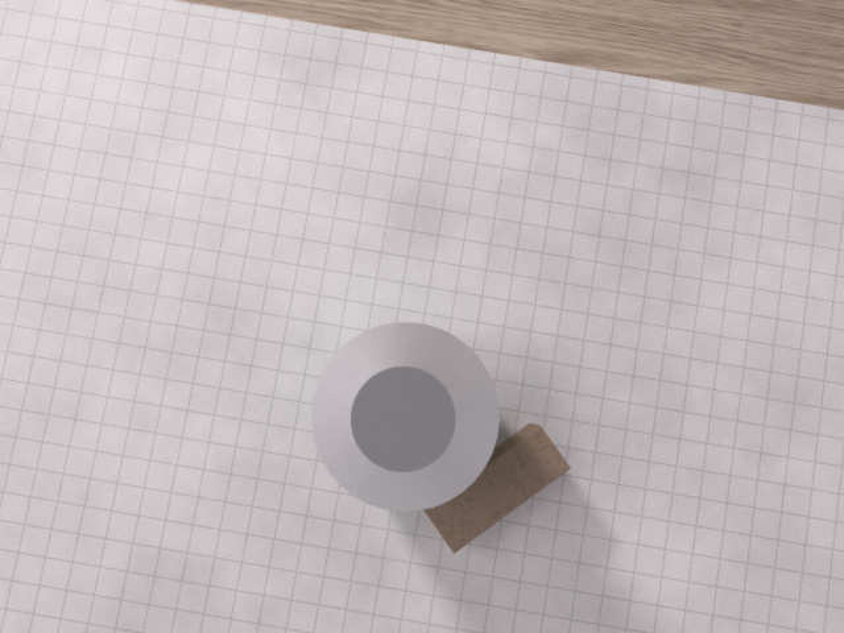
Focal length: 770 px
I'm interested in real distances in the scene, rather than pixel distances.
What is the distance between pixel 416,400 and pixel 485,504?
0.113 m

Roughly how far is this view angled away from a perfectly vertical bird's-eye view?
6 deg

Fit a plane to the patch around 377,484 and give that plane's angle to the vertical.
35 deg

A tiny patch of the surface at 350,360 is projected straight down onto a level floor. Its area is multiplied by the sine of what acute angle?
35 deg

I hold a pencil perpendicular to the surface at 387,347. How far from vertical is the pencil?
55 deg

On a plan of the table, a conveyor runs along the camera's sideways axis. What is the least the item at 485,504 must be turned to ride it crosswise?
52 deg

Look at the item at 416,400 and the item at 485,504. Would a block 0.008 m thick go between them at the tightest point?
no

